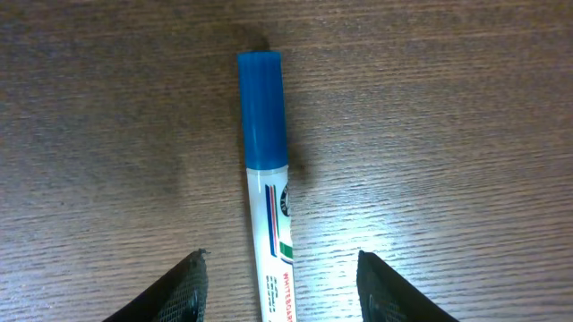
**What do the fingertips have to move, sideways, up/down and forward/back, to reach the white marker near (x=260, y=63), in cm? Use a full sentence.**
The three-part move needed to put the fingertips on the white marker is 0.8 cm left, 6.1 cm up and 2.7 cm forward.

